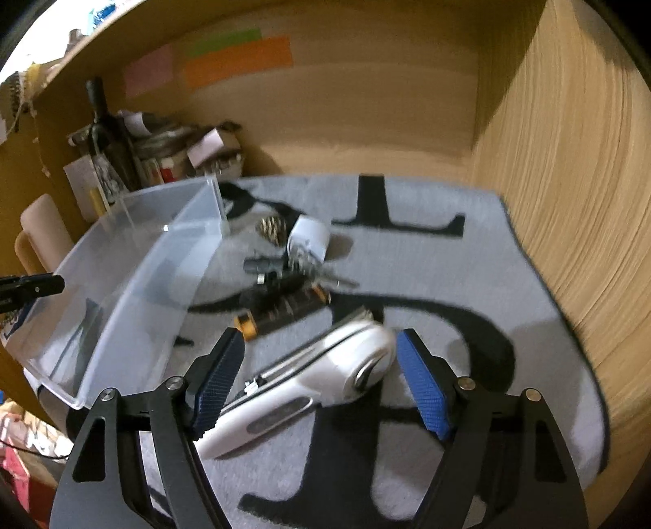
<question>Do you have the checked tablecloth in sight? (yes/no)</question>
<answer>No</answer>
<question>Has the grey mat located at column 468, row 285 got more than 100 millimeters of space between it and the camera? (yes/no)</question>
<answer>Yes</answer>
